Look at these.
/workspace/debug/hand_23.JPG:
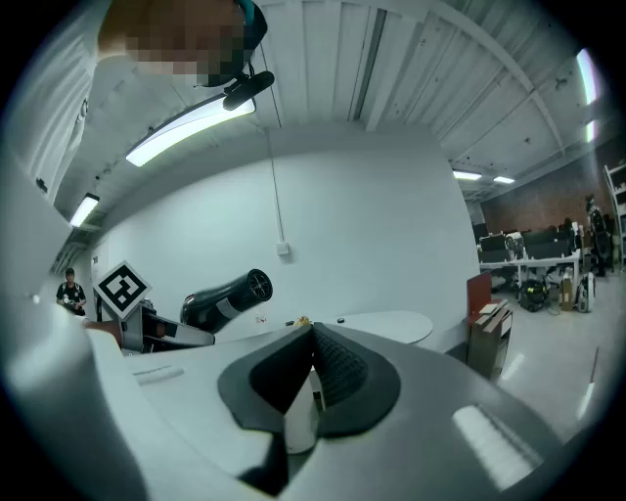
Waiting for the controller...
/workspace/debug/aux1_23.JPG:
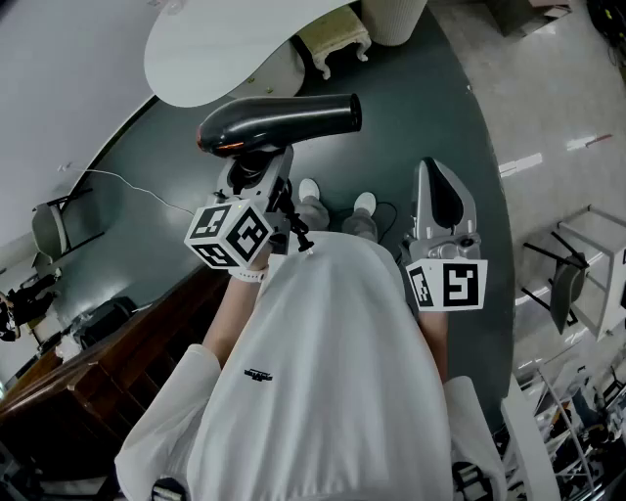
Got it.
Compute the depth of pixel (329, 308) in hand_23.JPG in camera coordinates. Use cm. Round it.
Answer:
Somewhere near 105 cm.
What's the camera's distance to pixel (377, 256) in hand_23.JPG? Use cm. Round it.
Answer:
Depth: 109 cm.
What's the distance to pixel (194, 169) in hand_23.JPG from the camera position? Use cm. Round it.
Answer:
125 cm from the camera.
